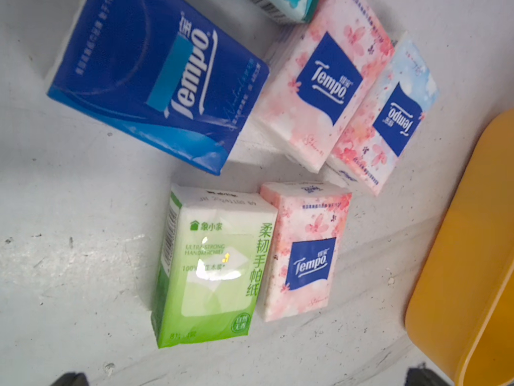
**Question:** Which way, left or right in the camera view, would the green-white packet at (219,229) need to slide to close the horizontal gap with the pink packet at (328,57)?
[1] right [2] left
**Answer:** 1

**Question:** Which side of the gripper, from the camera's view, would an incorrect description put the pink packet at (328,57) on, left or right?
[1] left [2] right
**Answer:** 1

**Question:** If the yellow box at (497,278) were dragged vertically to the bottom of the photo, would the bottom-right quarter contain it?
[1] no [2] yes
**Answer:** 2

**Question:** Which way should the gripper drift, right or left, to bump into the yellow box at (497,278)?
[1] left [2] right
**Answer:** 2

